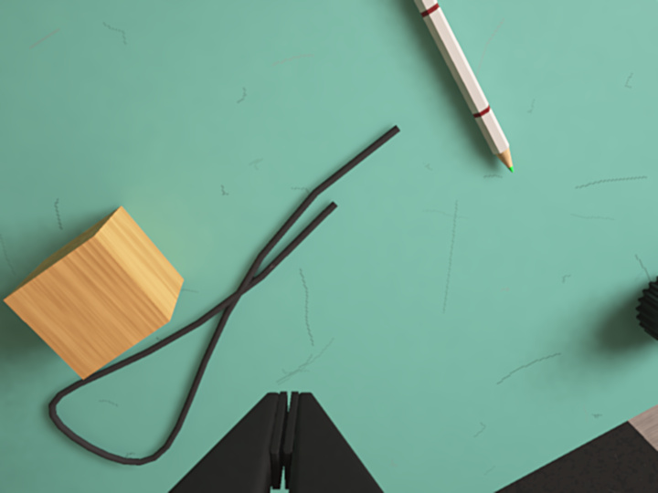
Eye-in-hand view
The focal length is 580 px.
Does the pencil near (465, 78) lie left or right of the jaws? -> Compared with the jaws, the pencil near (465, 78) is off to the right.
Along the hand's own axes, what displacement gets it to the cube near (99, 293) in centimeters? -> In gripper coordinates, the offset from the fingertips to the cube near (99, 293) is 7.0 centimetres left, 0.8 centimetres up and 5.6 centimetres forward.
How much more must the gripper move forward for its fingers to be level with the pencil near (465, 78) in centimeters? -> Measured along the approach axis, the fingertips are short of the pencil near (465, 78) by 10.3 centimetres.
